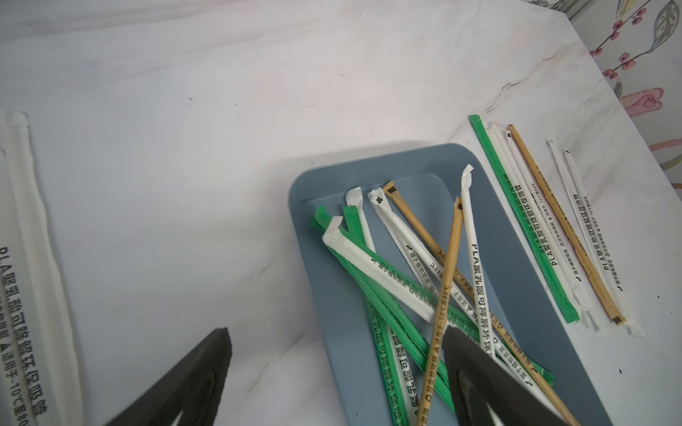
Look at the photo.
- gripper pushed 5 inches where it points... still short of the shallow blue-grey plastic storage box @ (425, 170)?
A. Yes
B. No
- A
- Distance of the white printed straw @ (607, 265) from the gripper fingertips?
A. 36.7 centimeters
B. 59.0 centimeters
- A
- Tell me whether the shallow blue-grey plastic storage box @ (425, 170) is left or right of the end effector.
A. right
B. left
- A
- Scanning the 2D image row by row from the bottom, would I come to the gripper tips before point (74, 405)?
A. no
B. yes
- A
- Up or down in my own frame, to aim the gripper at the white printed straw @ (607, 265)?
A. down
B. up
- A
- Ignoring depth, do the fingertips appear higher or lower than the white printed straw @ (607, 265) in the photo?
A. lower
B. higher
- A
